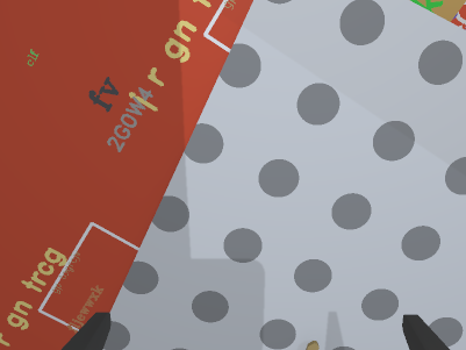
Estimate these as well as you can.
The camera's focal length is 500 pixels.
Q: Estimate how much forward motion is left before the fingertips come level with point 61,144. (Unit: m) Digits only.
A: 0.115
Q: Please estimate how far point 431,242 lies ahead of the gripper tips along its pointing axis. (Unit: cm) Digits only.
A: 11.7
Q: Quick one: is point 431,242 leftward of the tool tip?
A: no
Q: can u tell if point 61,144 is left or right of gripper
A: left
